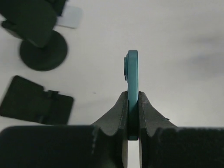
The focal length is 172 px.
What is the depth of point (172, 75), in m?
0.462
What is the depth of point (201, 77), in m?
0.476
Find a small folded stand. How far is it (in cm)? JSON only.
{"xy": [35, 101], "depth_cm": 31.0}
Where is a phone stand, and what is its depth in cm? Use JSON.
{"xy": [42, 51], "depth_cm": 40.4}
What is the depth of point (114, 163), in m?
0.060
